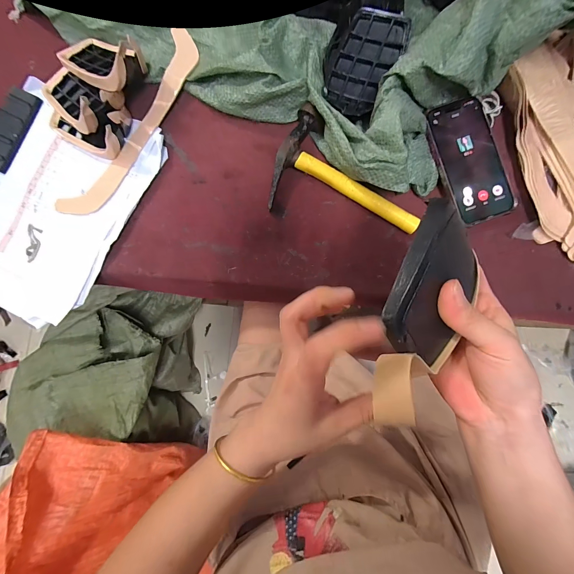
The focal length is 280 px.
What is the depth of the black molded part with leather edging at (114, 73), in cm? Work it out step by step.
Edge pixels: (59, 61), (146, 64)
Actual size parallel to the image plane ≈ 11.4 cm
Size in pixels = √((146 - 59)² + (64 - 61)²) = 87 px
Distance = focal length · actual size / size in pixels = 280 · 11.4 / 87 = 36.7 cm
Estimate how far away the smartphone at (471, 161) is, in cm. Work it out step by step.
Edge pixels: (448, 103), (487, 220)
Actual size parallel to the image plane ≈ 14.8 cm
Size in pixels = √((487 - 448)² + (220 - 103)²) = 123 px
Distance = focal length · actual size / size in pixels = 280 · 14.8 / 123 = 33.7 cm
